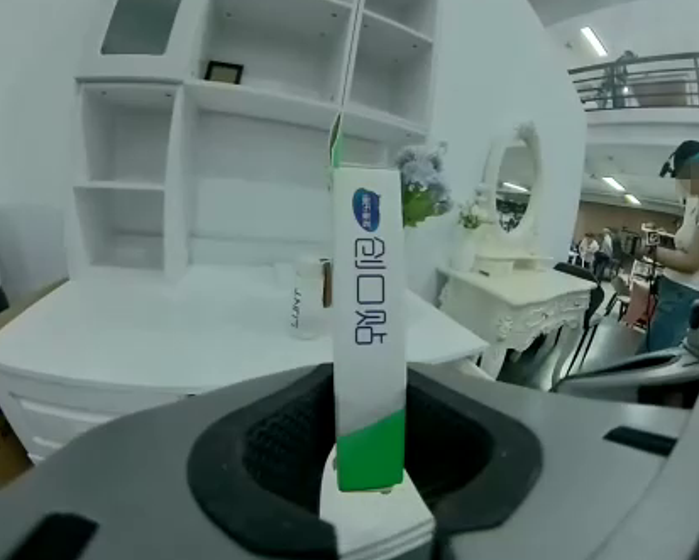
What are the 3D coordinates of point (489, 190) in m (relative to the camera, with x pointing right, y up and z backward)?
(0.714, 0.439, -1.142)

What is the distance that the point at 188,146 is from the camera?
0.586 metres

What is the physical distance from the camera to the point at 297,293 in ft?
1.513

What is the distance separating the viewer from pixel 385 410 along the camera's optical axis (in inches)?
3.58

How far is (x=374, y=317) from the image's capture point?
91 millimetres

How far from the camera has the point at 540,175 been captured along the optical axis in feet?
4.184

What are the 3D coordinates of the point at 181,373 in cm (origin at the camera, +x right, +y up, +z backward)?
(-24.9, -14.6, -34.1)

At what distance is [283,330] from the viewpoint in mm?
508

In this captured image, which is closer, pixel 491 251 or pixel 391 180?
pixel 391 180

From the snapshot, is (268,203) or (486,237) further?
(486,237)

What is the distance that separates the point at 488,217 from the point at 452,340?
0.751 m

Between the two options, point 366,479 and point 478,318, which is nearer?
point 366,479

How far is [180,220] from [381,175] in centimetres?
71.8

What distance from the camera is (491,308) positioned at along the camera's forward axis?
95.2cm

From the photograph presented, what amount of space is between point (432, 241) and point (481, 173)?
457 millimetres

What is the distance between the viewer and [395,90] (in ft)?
2.626

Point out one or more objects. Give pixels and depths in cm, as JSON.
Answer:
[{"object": "small box", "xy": [366, 320], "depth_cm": 9.1}]

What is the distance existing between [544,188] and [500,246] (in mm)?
555
